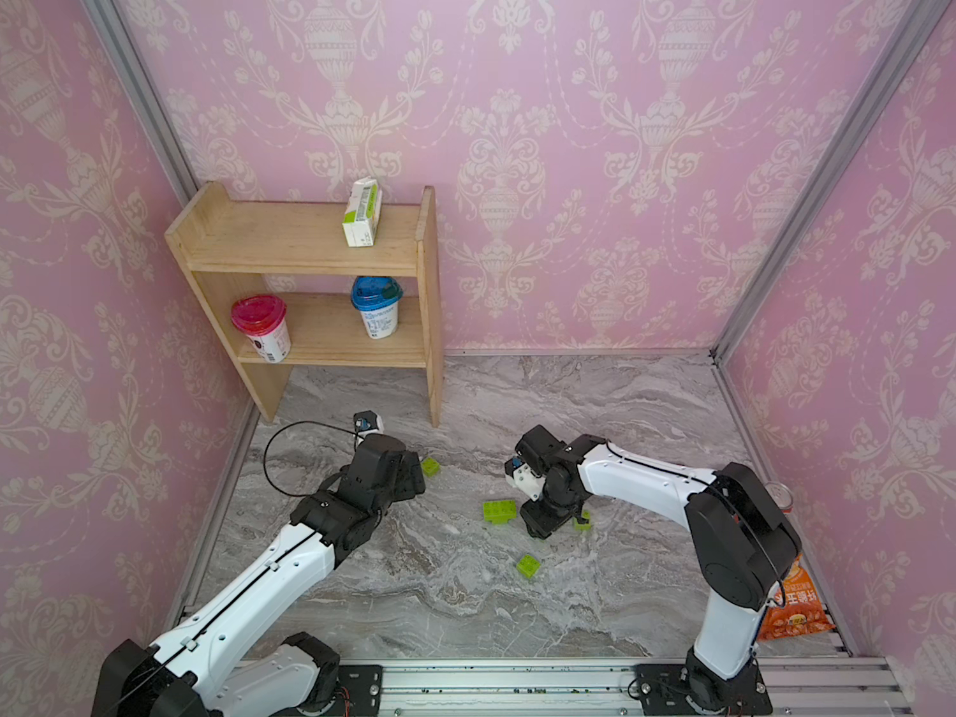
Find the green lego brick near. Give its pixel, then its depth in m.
(529, 566), 0.868 m
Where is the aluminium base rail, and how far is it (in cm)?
(477, 710), 74.7 cm
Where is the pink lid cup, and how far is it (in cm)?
(273, 344), 87.0 cm
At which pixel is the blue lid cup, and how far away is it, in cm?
(377, 305), 88.1 cm
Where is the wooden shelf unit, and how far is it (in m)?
(280, 303), 0.875 m
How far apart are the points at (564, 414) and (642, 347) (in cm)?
33.1
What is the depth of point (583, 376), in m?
1.18
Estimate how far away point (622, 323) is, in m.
1.19
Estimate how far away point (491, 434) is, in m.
1.07
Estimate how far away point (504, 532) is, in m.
0.92
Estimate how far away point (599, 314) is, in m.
1.18
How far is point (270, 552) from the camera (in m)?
0.51
